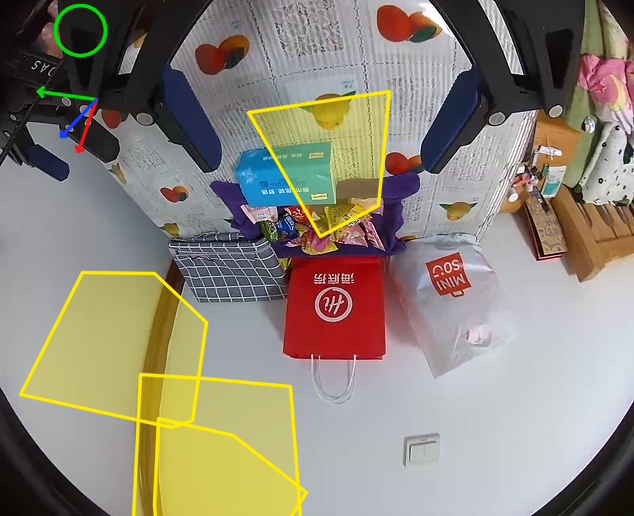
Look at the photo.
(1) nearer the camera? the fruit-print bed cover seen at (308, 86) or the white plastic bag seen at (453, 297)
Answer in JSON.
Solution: {"result": "fruit-print bed cover"}
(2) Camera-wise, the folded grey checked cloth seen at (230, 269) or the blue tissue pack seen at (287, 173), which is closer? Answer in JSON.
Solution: {"result": "blue tissue pack"}
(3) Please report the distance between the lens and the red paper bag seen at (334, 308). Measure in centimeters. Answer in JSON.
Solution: {"result_cm": 53.1}
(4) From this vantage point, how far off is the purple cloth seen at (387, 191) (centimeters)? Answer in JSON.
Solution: {"result_cm": 40.8}
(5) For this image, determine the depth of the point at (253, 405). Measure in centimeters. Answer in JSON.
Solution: {"result_cm": 51.8}
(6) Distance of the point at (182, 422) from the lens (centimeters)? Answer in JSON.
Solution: {"result_cm": 49.2}
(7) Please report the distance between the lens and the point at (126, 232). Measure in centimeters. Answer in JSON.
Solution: {"result_cm": 57.8}
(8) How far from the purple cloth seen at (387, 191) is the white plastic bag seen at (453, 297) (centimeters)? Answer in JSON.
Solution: {"result_cm": 26.3}
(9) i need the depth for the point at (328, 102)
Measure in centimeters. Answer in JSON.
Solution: {"result_cm": 30.5}
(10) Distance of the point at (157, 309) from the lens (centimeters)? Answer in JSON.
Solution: {"result_cm": 67.6}
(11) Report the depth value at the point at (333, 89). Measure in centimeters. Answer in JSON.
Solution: {"result_cm": 28.7}
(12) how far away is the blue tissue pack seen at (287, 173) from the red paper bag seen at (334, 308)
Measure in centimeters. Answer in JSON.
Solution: {"result_cm": 32.0}
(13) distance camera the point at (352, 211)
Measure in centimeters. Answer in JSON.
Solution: {"result_cm": 42.9}
